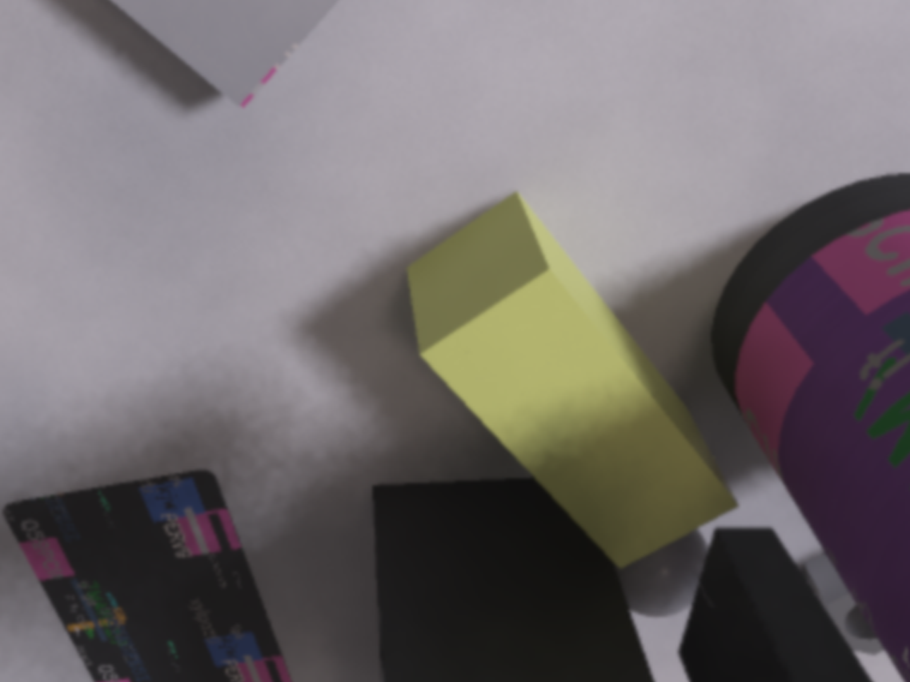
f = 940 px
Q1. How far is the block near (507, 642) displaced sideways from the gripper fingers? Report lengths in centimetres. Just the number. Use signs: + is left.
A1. -3.5

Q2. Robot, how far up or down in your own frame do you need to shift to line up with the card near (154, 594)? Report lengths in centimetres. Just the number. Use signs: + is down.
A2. 9.6

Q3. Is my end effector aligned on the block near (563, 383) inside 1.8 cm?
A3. nope

